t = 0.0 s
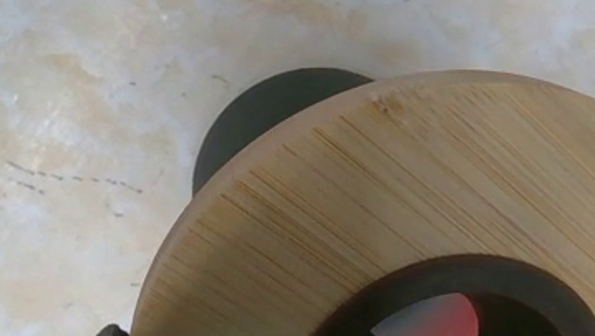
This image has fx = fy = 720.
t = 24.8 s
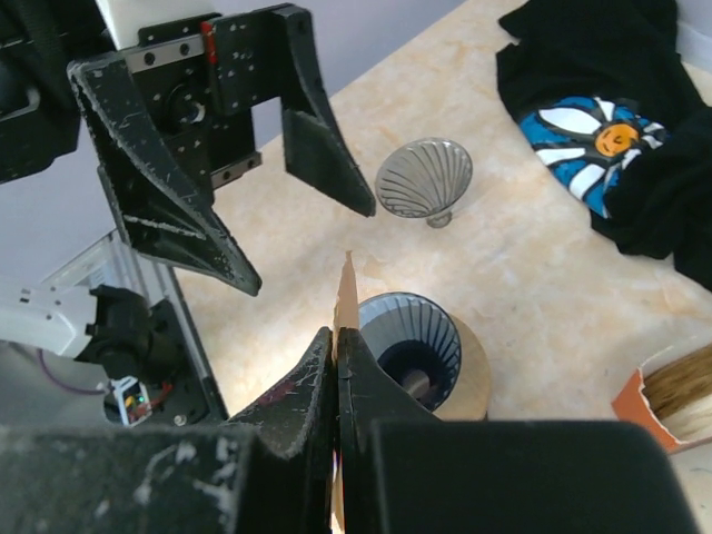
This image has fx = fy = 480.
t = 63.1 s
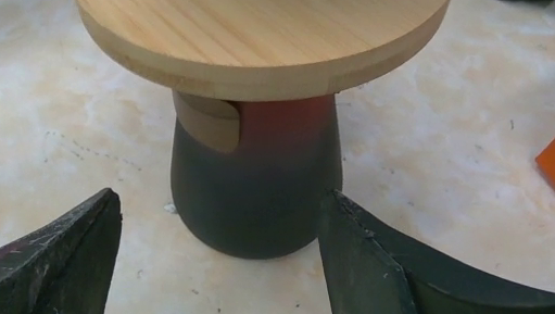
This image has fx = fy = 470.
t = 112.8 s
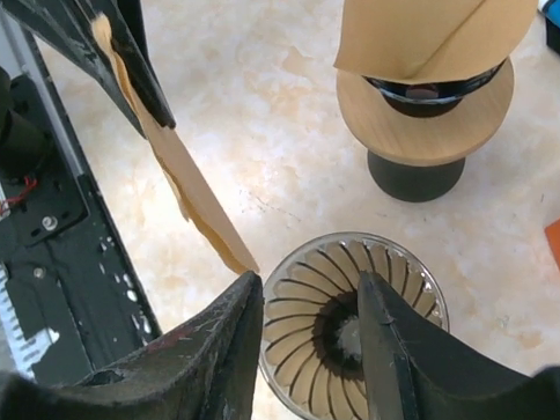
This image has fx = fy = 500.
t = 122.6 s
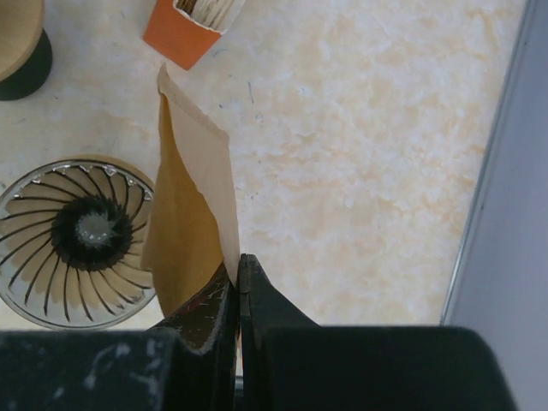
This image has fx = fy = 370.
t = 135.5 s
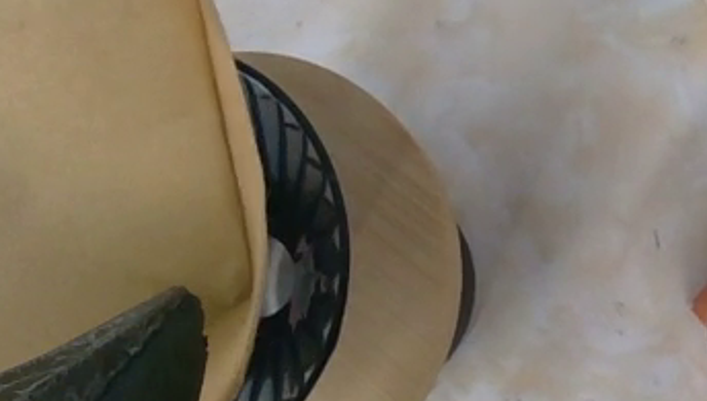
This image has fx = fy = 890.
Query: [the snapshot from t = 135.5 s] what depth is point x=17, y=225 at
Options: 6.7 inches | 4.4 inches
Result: 6.7 inches
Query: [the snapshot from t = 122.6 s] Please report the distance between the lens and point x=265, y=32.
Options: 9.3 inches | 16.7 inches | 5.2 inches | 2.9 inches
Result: 16.7 inches
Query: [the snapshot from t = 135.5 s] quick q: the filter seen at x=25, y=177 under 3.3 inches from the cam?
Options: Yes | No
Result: No
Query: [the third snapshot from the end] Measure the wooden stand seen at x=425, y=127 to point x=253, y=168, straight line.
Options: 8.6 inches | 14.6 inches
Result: 8.6 inches
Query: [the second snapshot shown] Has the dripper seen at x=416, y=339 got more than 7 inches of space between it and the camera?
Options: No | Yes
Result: Yes
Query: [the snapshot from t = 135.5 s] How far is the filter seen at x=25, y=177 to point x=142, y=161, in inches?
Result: 1.0 inches
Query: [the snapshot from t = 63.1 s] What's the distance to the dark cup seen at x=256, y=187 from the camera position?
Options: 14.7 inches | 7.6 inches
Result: 7.6 inches
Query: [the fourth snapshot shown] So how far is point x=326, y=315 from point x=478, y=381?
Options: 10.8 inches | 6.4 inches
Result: 10.8 inches
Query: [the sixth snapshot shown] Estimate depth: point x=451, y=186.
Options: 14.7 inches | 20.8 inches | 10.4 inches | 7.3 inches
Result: 14.7 inches
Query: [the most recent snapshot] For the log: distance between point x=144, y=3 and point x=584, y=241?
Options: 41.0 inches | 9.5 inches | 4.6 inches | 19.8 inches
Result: 9.5 inches
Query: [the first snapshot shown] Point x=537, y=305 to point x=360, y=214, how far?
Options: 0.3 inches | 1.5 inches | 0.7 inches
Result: 1.5 inches
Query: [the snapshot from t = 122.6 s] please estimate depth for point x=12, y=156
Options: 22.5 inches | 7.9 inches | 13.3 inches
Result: 13.3 inches
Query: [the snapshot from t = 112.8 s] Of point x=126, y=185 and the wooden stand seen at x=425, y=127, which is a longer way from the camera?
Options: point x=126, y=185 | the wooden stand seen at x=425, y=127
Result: point x=126, y=185
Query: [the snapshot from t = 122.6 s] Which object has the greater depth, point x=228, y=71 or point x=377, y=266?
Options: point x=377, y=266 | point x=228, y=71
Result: point x=377, y=266
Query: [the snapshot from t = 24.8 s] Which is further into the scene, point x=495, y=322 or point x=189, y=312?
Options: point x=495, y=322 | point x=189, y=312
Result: point x=189, y=312
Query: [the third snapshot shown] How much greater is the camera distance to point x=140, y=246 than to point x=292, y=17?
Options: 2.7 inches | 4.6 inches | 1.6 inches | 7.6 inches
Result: 4.6 inches
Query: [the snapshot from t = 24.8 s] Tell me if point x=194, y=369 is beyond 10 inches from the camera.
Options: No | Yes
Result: Yes
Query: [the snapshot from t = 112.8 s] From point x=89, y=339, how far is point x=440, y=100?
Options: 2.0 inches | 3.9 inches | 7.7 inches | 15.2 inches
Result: 15.2 inches
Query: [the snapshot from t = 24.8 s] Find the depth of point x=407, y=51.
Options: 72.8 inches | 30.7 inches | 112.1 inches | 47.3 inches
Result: 30.7 inches
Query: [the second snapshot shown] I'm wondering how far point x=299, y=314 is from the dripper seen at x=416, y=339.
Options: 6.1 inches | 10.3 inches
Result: 10.3 inches
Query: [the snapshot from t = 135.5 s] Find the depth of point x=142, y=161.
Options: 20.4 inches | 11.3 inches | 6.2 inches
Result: 6.2 inches
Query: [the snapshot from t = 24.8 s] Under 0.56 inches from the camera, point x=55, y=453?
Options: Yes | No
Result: No
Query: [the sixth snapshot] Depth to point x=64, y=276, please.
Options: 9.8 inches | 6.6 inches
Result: 6.6 inches
